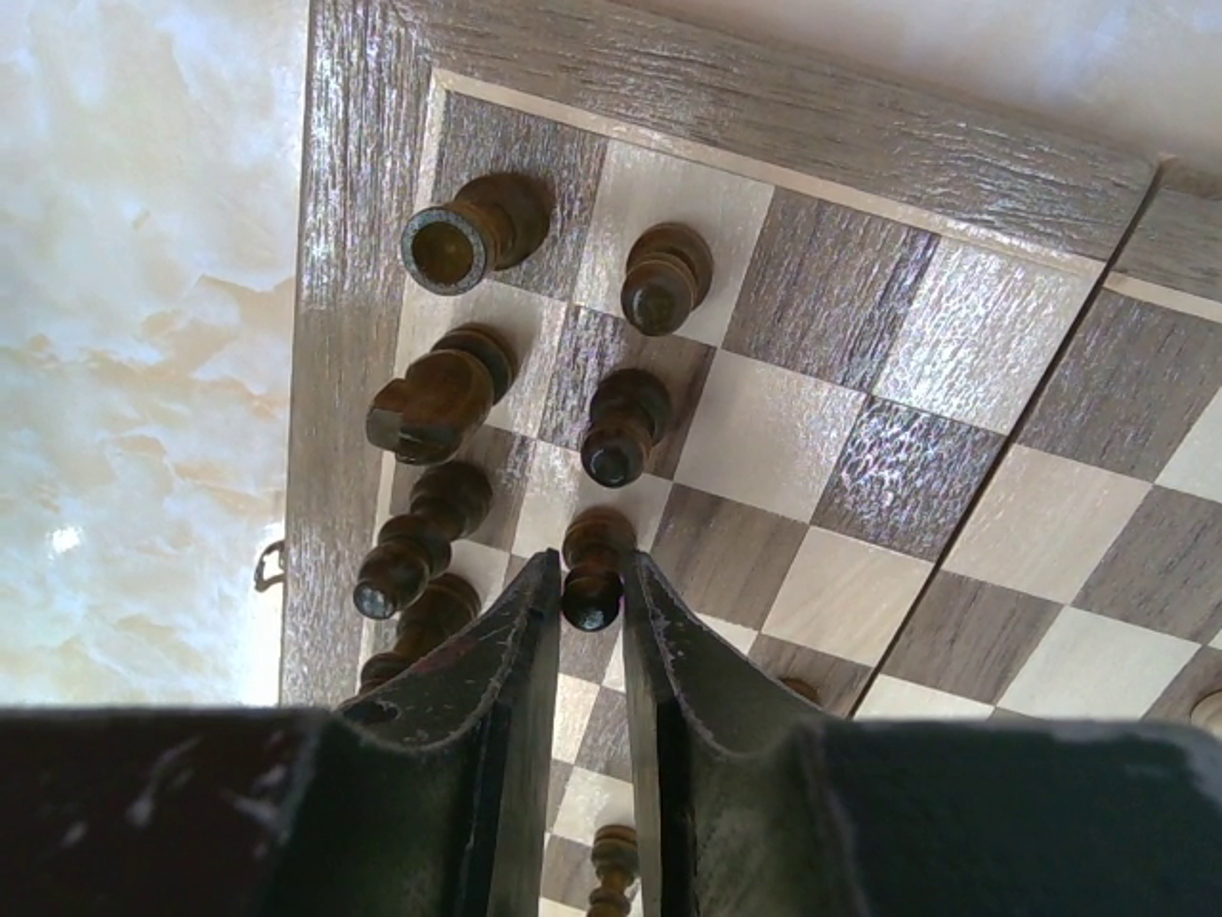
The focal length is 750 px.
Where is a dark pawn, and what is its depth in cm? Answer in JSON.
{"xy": [451, 495], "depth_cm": 15.7}
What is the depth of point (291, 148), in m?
0.164
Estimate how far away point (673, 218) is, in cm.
13.4
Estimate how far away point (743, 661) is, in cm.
9.2
